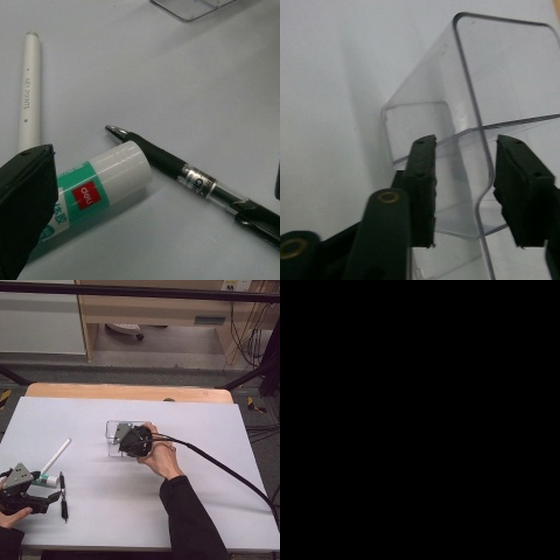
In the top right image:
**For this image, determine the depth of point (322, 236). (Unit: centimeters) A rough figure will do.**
It's 15 cm away.

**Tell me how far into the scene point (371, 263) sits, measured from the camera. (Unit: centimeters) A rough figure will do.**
Its depth is about 5 cm.

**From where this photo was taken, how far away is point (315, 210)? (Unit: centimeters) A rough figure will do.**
Around 15 cm.

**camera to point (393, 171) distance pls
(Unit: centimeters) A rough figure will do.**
18 cm from the camera.

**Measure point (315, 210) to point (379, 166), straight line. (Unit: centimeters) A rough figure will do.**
I get 5 cm.

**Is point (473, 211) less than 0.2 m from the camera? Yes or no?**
yes

